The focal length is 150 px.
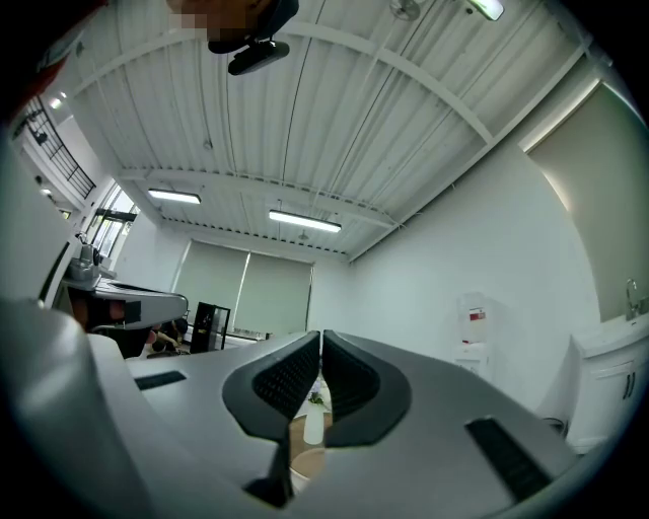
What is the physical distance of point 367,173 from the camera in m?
1.83

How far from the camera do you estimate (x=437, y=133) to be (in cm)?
114.7

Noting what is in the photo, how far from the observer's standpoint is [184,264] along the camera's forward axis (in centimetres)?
310.8

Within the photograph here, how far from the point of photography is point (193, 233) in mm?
3280

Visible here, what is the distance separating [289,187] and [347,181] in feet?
2.78

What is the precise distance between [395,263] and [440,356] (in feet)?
5.15

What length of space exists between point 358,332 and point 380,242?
6.581ft

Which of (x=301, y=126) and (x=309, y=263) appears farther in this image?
(x=309, y=263)

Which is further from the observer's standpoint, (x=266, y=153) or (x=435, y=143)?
(x=266, y=153)

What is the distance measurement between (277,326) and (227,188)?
9.940ft

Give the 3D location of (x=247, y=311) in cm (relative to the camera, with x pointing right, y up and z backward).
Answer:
(-178.4, -127.7, -326.7)

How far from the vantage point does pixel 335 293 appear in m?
3.82

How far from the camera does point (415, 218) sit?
220.8 centimetres

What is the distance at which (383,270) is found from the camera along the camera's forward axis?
2.80 metres

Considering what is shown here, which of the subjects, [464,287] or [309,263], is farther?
[309,263]

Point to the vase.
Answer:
(312, 423)

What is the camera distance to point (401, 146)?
1.41 m

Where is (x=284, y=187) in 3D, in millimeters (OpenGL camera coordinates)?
(-589, 1036, -2116)
